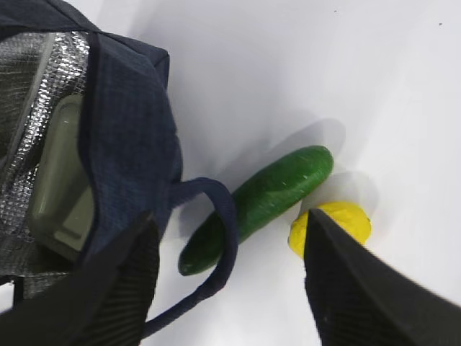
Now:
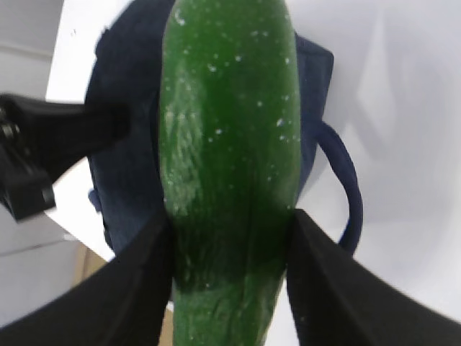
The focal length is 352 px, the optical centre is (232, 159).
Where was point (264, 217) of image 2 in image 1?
moved
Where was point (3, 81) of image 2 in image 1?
out of view
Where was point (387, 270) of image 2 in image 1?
[251, 256]
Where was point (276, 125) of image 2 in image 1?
moved
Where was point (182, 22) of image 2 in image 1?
moved
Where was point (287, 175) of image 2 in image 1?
moved
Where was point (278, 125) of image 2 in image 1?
moved
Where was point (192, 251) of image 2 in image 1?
moved
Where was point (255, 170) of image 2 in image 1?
moved
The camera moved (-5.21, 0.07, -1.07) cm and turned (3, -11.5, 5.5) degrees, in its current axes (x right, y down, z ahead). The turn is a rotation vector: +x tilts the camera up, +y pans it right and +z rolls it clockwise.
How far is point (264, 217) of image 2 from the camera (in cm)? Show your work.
Same point in image 1: it moved, so can't triangulate
Depth ≈ 10.3 cm
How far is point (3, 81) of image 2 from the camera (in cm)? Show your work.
Same point in image 1: out of view, so can't triangulate
Depth ≈ 86.1 cm
